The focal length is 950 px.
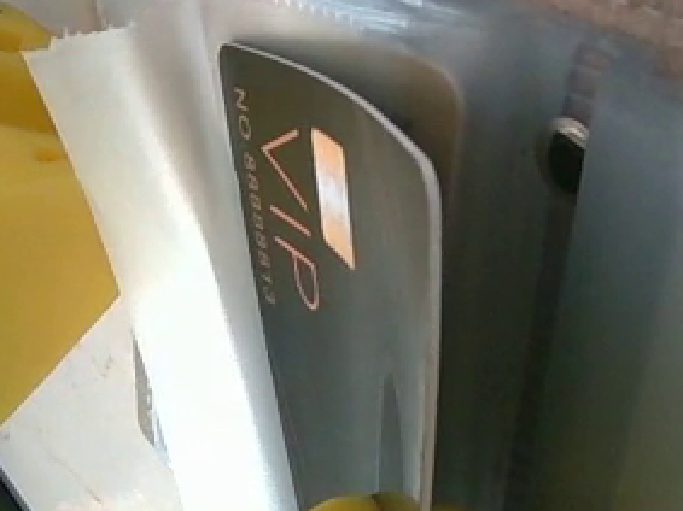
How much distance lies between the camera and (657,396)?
0.080 meters

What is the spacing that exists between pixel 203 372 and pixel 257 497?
0.066 feet

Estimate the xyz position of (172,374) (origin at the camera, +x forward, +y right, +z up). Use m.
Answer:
(0.132, -0.023, -0.016)

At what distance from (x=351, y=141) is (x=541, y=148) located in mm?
17

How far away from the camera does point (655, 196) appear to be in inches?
2.94

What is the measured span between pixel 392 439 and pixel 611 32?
0.154 ft

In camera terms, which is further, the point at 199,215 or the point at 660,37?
the point at 199,215

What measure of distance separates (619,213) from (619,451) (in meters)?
0.023

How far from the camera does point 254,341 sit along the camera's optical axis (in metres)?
0.120

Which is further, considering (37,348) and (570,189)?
(37,348)

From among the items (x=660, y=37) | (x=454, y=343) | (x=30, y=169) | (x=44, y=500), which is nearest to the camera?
(x=660, y=37)

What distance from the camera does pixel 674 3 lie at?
6.8 centimetres

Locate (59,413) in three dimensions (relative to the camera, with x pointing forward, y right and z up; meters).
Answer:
(0.253, -0.073, -0.041)

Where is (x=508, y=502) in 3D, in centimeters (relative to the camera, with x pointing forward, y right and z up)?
(10.1, 1.8, -2.6)

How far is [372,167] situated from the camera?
0.085 m

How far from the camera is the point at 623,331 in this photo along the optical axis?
8.1 cm

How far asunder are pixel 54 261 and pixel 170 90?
2.7 cm

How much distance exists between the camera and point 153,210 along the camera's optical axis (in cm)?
11.7

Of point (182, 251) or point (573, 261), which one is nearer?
point (573, 261)

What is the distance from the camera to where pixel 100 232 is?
0.403 feet

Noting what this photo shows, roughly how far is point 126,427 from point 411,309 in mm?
140

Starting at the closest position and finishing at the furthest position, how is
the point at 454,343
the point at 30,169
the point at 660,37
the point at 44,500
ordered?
the point at 660,37, the point at 454,343, the point at 30,169, the point at 44,500

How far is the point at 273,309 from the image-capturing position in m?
0.114
